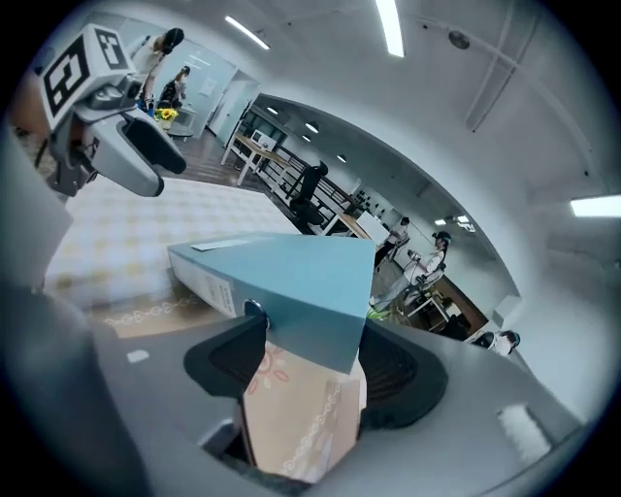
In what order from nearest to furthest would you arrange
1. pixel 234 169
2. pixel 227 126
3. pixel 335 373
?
pixel 335 373, pixel 234 169, pixel 227 126

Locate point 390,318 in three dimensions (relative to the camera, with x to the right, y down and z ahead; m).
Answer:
(1.394, 1.308, 2.296)

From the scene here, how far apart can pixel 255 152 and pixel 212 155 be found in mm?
1721

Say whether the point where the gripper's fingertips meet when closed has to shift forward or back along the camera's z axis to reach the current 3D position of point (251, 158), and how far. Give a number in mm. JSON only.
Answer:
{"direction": "forward", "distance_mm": 2020}

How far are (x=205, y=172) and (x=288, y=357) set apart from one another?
118.23 inches

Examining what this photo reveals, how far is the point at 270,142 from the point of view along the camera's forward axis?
2306 millimetres

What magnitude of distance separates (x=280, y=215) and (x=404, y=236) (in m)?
3.354

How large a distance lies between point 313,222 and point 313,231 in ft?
2.082

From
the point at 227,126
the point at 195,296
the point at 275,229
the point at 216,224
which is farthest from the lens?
the point at 227,126

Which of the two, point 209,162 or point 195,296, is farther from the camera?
point 209,162

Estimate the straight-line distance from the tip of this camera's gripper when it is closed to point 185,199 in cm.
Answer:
50.2

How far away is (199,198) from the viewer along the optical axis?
1.322 feet

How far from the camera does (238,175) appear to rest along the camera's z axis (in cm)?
278.7

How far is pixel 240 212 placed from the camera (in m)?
0.503

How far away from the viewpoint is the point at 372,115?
77.21 inches

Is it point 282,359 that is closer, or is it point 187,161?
point 282,359

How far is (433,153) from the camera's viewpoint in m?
1.645

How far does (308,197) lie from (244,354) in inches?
91.63

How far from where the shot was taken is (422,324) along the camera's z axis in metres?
3.069

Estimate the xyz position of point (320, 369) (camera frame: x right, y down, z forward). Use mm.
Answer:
(16, 262, 257)

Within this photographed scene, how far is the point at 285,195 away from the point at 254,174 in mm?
1119

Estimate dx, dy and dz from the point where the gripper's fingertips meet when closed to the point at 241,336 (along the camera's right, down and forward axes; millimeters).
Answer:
(-29, -8, -44)

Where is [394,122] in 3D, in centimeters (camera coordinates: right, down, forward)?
(135.9, -206.6, 181.9)

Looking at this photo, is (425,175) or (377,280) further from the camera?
(377,280)

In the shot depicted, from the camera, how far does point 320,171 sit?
202.6cm

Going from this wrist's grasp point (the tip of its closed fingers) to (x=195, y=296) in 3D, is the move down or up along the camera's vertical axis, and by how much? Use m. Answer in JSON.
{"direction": "down", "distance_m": 0.038}

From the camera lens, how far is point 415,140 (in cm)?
173.0
